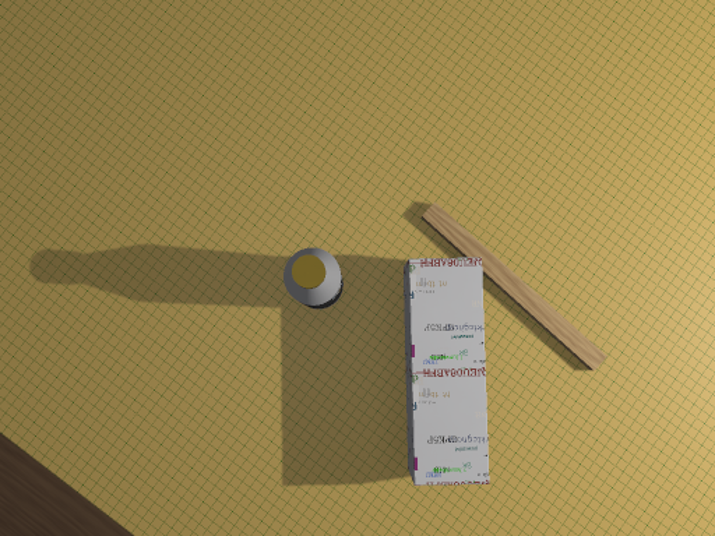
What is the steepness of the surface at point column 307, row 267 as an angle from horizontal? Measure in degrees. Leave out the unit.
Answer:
0
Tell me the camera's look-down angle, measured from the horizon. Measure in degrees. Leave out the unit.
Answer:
85
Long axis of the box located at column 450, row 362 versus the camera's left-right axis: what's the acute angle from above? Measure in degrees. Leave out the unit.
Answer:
89
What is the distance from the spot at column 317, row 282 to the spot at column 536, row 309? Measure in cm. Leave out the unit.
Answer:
28
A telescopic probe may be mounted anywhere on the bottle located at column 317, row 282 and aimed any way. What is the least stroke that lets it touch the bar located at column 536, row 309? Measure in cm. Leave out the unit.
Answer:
11
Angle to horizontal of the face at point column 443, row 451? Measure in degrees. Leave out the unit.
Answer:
0
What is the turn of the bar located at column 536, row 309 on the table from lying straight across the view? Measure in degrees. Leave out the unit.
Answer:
42
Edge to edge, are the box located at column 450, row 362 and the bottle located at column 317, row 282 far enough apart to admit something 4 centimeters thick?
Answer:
Yes
